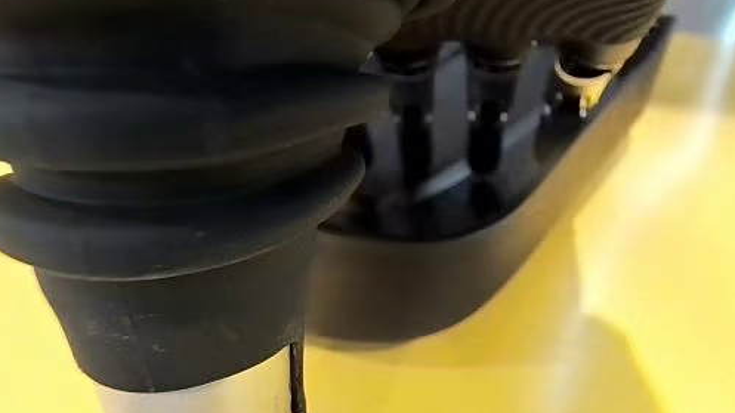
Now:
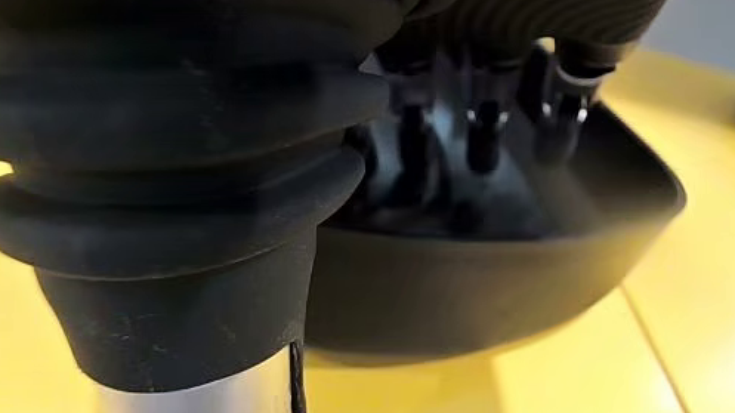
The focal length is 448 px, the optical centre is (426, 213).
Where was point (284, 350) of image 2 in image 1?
on the gripper
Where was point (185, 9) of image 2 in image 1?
on the gripper
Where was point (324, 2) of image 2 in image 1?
on the gripper
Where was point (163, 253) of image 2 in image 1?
on the gripper
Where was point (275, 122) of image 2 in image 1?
on the gripper
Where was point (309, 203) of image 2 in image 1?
on the gripper
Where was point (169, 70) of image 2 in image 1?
on the gripper
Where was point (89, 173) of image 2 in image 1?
on the gripper
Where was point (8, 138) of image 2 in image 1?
on the gripper
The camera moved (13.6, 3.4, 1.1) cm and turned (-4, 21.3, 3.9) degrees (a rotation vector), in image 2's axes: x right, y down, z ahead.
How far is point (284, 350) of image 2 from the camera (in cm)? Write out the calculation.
In image 1: it moves with the camera, so can't triangulate
Estimated depth ≈ 7.5 cm
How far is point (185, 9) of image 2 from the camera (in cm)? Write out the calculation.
In image 1: it moves with the camera, so can't triangulate
Estimated depth ≈ 4.6 cm
